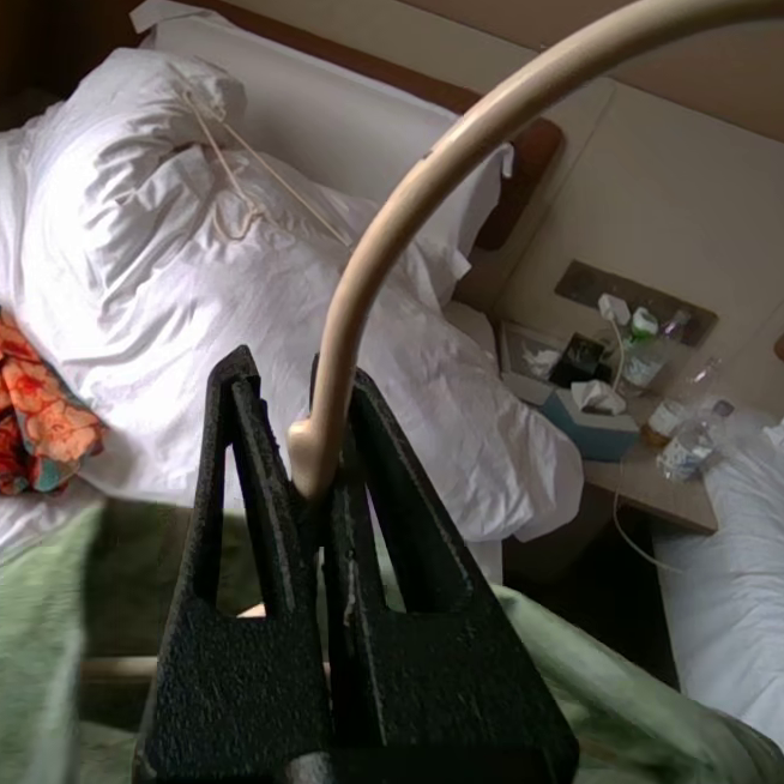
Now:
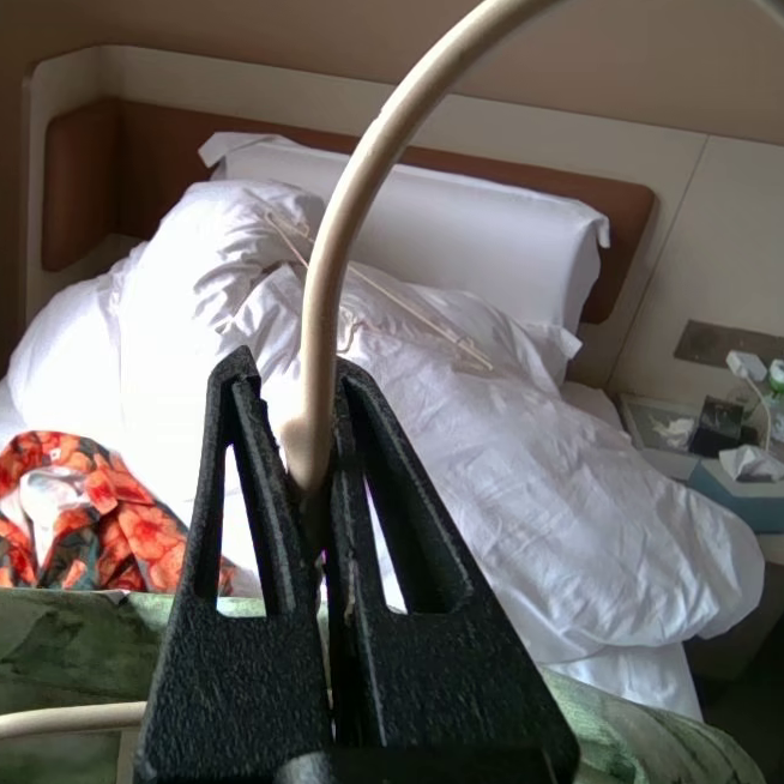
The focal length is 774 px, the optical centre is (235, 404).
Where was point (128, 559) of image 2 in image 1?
[7, 409]
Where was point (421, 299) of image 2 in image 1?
[325, 200]
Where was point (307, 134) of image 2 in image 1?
[238, 13]
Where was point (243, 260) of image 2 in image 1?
[154, 135]
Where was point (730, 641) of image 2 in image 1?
[549, 550]
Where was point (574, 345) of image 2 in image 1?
[464, 267]
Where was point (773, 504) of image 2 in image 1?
[607, 434]
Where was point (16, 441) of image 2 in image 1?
out of view
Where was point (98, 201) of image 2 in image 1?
[21, 50]
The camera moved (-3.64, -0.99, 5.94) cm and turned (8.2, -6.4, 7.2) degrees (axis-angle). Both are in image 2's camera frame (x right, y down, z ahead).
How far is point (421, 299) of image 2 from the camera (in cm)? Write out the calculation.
Same point in image 1: (325, 200)
Lens distortion: small
Corrected for the turn = (325, 200) rotated by (-8.2, 6.4, -7.2) degrees = (391, 297)
Shift in x = 391 - 421 = -30 px
Pixels from centre = 391 - 235 = 156 px
Depth = (focal length * move right - pixels from centre * move ahead) / shift = (774 * (-3.64) - 156 * 5.94) / (-30) = (-2817.36 - 926.64) / (-30) = -3744 / (-30) = 124.8 cm
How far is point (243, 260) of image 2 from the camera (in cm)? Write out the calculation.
Same point in image 1: (154, 135)
Lens distortion: small
Corrected for the turn = (154, 135) rotated by (-8.2, 6.4, -7.2) degrees = (217, 262)
Shift in x = 217 - 243 = -26 px
Pixels from centre = 217 - 235 = -18 px
Depth = (focal length * move right - pixels from centre * move ahead) / shift = (774 * (-3.64) - (-18) * 5.94) / (-26) = (-2817.36 - (-106.92)) / (-26) = -2710.44 / (-26) = 104.2 cm
